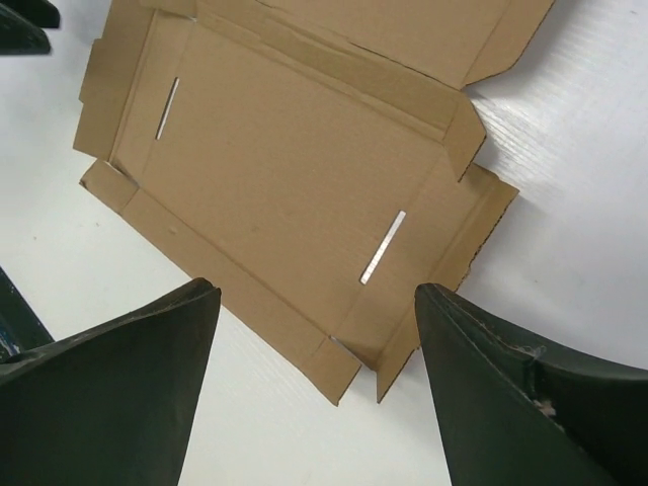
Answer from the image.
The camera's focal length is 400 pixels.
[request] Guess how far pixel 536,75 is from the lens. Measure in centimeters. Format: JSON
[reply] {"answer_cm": 18.8}
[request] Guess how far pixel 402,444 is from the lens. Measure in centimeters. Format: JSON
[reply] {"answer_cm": 23.6}
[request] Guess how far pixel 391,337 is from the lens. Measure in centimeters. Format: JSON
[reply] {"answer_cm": 23.3}
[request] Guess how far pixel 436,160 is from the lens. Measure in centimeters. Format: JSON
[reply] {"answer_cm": 21.3}
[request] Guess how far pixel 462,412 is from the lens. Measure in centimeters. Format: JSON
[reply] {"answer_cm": 10.2}
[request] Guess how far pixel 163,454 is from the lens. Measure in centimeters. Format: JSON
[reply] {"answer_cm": 10.1}
